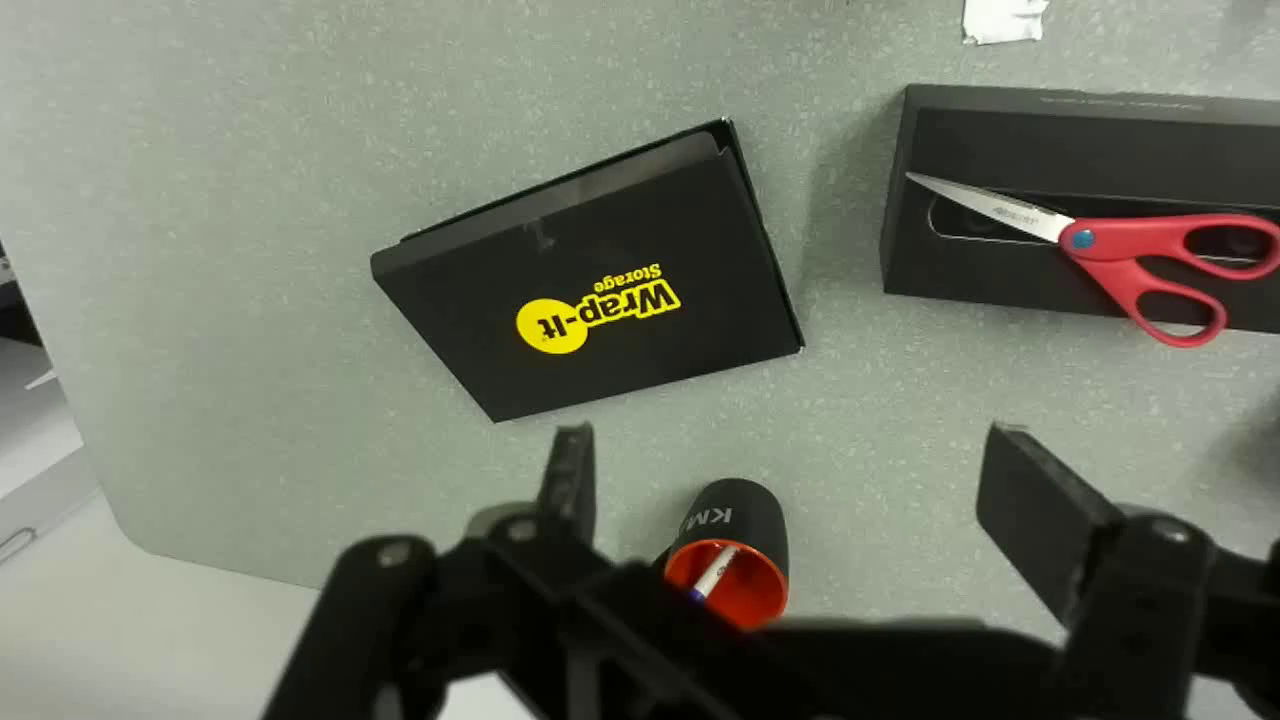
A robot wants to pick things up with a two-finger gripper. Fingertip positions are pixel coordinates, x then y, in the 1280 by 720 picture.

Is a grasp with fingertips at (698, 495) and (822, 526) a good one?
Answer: No

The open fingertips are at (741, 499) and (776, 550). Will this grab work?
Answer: No

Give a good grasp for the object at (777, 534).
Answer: [[674, 514], [796, 536]]

